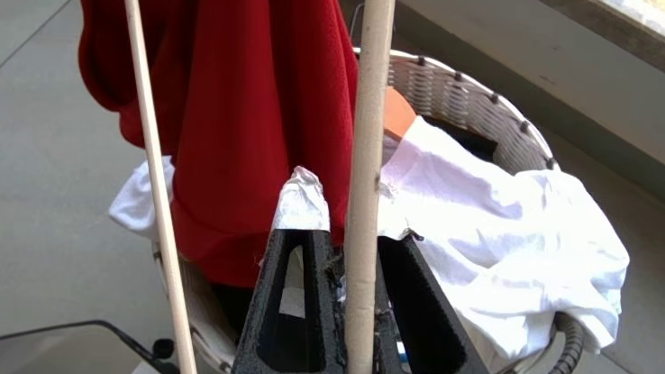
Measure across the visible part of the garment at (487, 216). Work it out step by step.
Actual size ≈ 22.9 cm
Endpoints: (405, 135), (612, 341)
Apparent size = √((612 − 405)² + (341 − 135)²) = 292 px
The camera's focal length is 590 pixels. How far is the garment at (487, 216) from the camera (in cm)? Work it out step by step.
Distance from the camera = focal length × actual size / apparent size = 590 × 22.9 / 292 = 46.3 cm
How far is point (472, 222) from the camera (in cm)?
48.5
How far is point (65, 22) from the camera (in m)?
1.015
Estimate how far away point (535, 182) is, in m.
0.488
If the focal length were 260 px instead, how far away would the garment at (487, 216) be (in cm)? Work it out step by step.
Distance from the camera = focal length × actual size / apparent size = 260 × 22.9 / 292 = 20.4 cm
